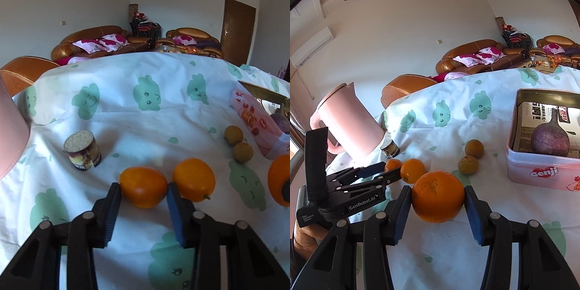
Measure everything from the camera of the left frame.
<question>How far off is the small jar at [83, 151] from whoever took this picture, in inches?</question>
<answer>5.1in</answer>
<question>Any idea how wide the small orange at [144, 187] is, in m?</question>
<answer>0.036m</answer>
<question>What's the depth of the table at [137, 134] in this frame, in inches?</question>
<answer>7.0in</answer>
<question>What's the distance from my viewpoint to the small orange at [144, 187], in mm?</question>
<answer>104mm</answer>
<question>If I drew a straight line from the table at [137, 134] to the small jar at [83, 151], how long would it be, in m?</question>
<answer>0.072m</answer>
